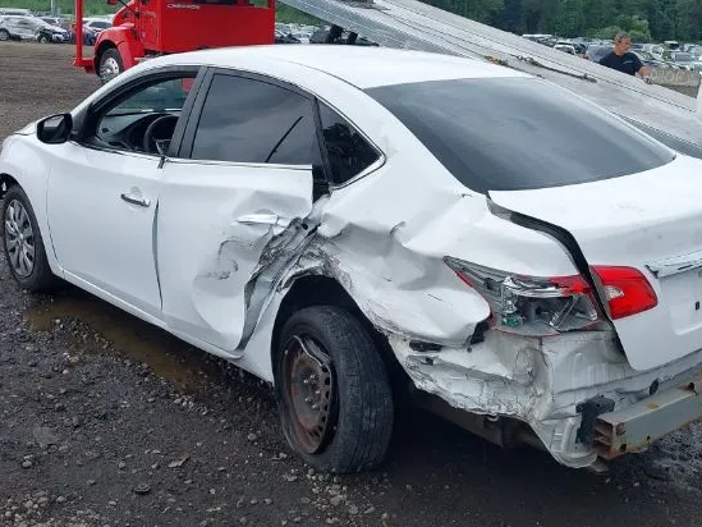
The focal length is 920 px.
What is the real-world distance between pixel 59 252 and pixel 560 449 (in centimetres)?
331

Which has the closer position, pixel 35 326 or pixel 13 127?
pixel 35 326

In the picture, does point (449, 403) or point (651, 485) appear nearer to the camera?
point (449, 403)

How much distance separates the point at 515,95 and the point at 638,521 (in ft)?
6.22

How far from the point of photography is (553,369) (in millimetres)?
2938

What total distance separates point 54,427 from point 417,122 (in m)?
2.13

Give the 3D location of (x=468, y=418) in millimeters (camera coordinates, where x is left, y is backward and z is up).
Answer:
(-424, -3291, -559)

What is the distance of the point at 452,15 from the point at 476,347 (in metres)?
13.1

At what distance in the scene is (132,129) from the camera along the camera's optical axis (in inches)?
197

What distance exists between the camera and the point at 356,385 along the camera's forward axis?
3480mm

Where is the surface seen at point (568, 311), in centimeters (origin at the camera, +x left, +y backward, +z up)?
(-70, -293, -15)

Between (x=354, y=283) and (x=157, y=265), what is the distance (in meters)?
1.32

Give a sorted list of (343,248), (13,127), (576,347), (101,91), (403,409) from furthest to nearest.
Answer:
(13,127)
(101,91)
(403,409)
(343,248)
(576,347)

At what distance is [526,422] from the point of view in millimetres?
3086

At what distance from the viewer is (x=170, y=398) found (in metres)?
4.50

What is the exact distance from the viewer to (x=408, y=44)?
10992 millimetres

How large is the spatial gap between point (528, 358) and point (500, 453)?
1.12m

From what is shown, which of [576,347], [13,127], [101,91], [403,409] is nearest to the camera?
[576,347]

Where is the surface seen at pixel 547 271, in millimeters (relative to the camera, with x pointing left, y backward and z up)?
(-628, -2904, -27)

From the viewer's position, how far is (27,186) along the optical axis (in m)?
5.48

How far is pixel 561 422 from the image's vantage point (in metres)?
3.00

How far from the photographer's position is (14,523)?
342 centimetres

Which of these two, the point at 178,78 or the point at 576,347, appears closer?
the point at 576,347
